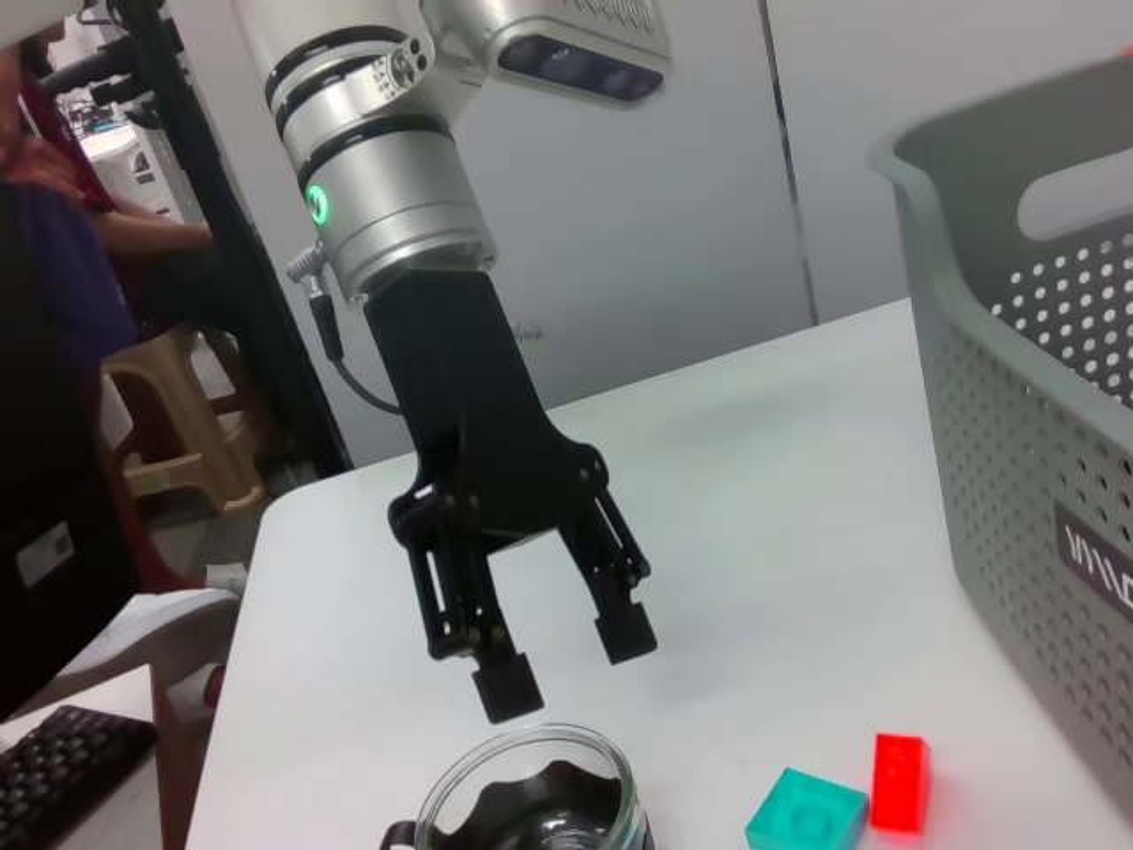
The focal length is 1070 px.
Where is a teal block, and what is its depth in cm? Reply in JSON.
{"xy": [808, 813], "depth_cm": 36.6}
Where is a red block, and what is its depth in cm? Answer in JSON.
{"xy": [898, 804], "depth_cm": 36.0}
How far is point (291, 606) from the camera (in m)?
0.596
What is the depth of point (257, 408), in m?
2.568
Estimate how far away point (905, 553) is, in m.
0.492
